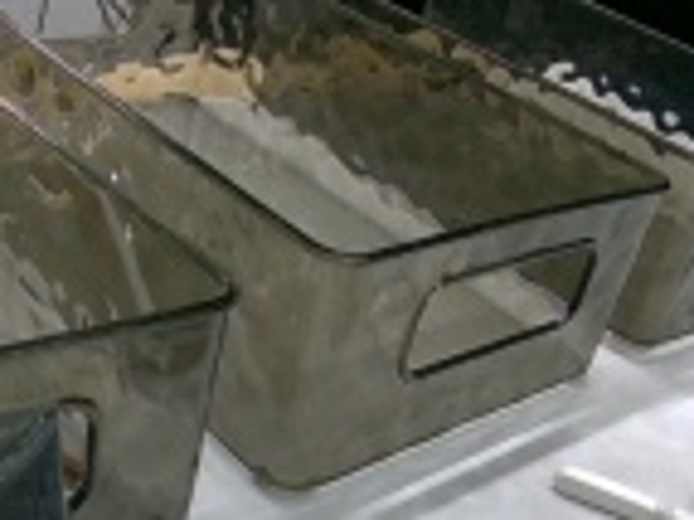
point (172, 366) further than 48 centimetres from cam
Answer yes or no.
Answer:
No
is point (298, 405) closer than 20 centimetres to the camera
Answer yes or no.
Answer:
No
Find the distance between point (269, 157) and the camera. (in cm) No need to be exact. Don't use digits.
Answer:
Forty-nine centimetres
Checking: how far is point (109, 75) from my camera right now in cm? No need to be exact. Don't use digits.
Answer:
Fifty centimetres
distance camera point (512, 328)
(in cm) No need to be exact. Don't use digits.
Answer:
Thirty-nine centimetres
If I'm looking through this camera, how far away is point (686, 303) in cm? No need to be exact. Don't use digits.
Answer:
Forty centimetres
